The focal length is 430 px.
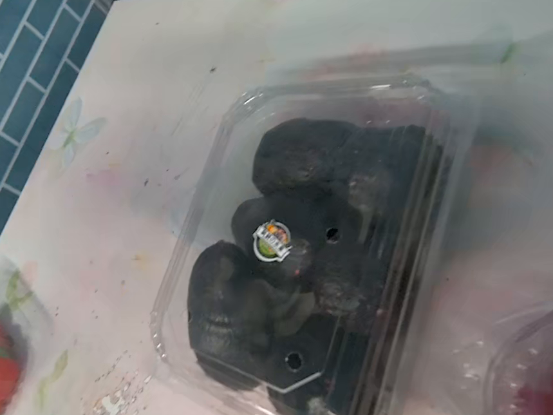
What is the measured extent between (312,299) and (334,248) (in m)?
0.028

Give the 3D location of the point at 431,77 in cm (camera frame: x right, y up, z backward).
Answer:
(10.7, 9.0, -37.4)

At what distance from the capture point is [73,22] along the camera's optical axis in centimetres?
65.4

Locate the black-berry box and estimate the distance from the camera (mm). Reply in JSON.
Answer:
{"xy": [306, 278], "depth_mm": 246}

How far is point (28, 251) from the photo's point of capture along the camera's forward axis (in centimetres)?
50.1

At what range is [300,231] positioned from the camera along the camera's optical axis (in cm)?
26.0

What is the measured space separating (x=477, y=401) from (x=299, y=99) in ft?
0.817

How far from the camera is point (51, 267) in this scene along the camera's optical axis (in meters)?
0.468

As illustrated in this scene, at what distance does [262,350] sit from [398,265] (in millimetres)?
79

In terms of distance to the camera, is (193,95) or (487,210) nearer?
(487,210)

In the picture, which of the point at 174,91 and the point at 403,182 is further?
the point at 174,91

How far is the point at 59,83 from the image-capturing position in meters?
0.651

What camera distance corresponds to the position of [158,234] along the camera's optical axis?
418mm

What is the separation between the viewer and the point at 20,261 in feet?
1.641

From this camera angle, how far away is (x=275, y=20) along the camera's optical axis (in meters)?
0.470

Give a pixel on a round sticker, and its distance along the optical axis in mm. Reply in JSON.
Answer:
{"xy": [271, 240], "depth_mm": 261}

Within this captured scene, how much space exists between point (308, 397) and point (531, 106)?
23.0 cm

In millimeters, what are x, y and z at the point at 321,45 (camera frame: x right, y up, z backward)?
(35, 138, -431)

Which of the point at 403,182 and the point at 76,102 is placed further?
the point at 76,102
